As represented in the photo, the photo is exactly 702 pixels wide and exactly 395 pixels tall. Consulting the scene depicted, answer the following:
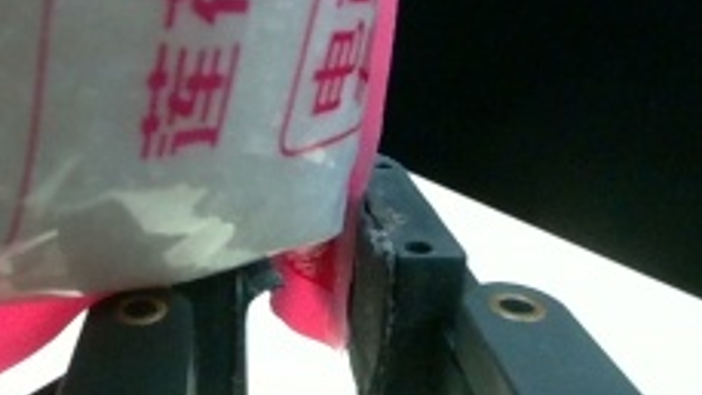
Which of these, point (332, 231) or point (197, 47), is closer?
point (197, 47)

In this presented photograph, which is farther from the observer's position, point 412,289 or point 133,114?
point 412,289

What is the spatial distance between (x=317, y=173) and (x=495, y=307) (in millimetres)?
24

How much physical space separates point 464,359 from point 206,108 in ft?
0.126

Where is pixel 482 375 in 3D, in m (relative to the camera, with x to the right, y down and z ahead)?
(0.012, 0.017, 0.070)

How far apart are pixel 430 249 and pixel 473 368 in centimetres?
1.4

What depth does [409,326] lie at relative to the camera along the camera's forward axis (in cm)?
7.9

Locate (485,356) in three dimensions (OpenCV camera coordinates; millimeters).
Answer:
(13, 15, 69)

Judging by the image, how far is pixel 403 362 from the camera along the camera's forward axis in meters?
0.081

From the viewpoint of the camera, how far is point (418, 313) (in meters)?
0.079

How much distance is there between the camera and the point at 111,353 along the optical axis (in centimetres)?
6.2

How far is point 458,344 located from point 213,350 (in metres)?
0.028

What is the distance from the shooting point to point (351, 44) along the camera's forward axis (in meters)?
0.070

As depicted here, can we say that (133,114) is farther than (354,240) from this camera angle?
No

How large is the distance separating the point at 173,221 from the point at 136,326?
1.1 centimetres

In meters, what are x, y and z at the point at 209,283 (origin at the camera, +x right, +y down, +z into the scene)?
(-0.017, 0.010, 0.078)

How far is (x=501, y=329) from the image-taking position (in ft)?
0.235

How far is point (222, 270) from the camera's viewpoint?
77mm

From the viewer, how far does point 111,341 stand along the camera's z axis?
6.4 cm

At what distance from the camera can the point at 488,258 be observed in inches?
10.48
